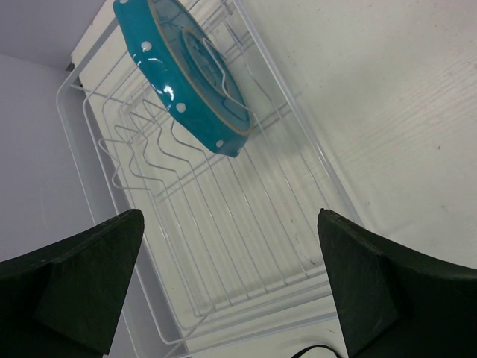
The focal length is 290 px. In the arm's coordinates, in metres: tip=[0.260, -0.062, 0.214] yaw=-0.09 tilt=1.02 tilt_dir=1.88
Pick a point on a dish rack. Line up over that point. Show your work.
Dish rack: pixel (231, 236)
Spot straight below the gripper: (336, 199)
Gap right in the image ≈ -0.142 m
Gap up in the image ≈ -0.054 m
Image right, in the arm's axes = (cos(yaw), sin(yaw)) = (cos(-0.09), sin(-0.09)) = (0.996, -0.090)
Image up, in the arm's axes = (-sin(yaw), cos(yaw)) = (0.090, 0.996)
Move = gap right × image right + gap up × image up = -0.142 × (0.996, -0.090) + (-0.054) × (0.090, 0.996) = (-0.146, -0.041) m
New position = tip + move = (0.260, -0.062) + (-0.146, -0.041) = (0.114, -0.103) m
Distance to move = √((-0.146)² + (-0.041)²) = 0.152 m
Already lined up (within 0.02 m)? 0.152 ≥ 0.02, so no
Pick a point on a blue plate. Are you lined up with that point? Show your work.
Blue plate: pixel (169, 48)
Spot straight below the gripper: (336, 199)
Gap right in the image ≈ -0.075 m
Gap up in the image ≈ 0.120 m
Image right, in the arm's axes = (cos(yaw), sin(yaw)) = (cos(-0.09), sin(-0.09)) = (0.996, -0.090)
Image up, in the arm's axes = (-sin(yaw), cos(yaw)) = (0.090, 0.996)
Move = gap right × image right + gap up × image up = -0.075 × (0.996, -0.090) + 0.120 × (0.090, 0.996) = (-0.064, 0.126) m
New position = tip + move = (0.260, -0.062) + (-0.064, 0.126) = (0.196, 0.064) m
Distance to move = √((-0.064)² + 0.126²) = 0.141 m
Lined up (within 0.02 m)? 0.141 ≥ 0.02, so no
